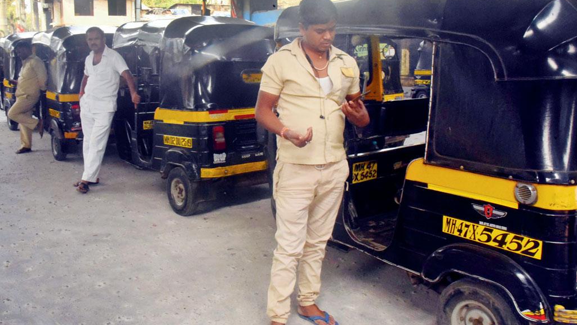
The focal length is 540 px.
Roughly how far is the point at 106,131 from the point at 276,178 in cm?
402

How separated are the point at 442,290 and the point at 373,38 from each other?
2.29 meters

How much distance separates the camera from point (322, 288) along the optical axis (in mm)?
4225

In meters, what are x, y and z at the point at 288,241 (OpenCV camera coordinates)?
(0.00, 0.47, 3.22)

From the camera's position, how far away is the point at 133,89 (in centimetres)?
663

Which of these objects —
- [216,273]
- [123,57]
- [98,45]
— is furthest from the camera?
[123,57]

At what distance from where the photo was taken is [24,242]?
514 centimetres

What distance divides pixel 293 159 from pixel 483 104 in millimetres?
1094

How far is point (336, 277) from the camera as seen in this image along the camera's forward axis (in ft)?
14.5

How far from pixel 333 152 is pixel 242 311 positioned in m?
1.40

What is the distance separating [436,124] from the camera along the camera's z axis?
329cm

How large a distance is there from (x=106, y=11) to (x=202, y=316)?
33.9m

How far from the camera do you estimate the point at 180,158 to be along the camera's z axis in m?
5.90

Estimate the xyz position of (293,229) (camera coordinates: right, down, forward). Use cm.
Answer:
(3, 40, 322)

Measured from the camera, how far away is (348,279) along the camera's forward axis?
441 centimetres

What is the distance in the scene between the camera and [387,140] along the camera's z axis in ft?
17.7

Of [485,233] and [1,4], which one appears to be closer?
[485,233]

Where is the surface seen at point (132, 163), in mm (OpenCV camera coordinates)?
(-2109, 12, 7251)

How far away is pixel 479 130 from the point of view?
3081 mm

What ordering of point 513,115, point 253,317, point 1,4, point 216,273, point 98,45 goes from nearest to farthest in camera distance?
point 513,115, point 253,317, point 216,273, point 98,45, point 1,4

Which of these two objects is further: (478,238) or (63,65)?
(63,65)

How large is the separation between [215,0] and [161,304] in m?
53.8

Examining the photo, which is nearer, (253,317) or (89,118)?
(253,317)
